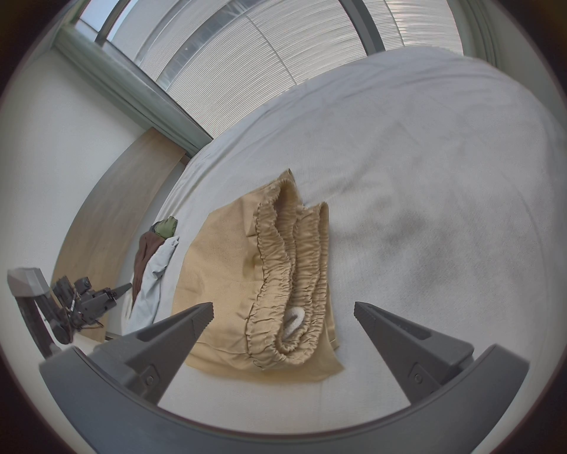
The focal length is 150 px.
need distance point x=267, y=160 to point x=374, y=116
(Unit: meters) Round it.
0.23 m

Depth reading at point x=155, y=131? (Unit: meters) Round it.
0.89 m

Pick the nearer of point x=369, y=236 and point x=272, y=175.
Point x=369, y=236

